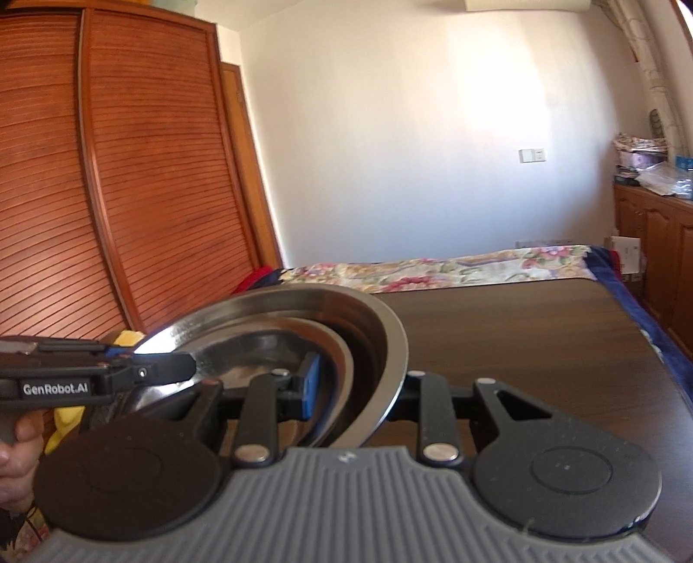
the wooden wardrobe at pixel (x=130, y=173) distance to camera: 810 mm
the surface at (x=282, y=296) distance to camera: 192 mm
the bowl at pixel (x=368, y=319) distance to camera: 153 mm
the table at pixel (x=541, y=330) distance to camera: 284 mm
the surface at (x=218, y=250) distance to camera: 1202 mm
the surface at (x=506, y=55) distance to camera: 1402 mm
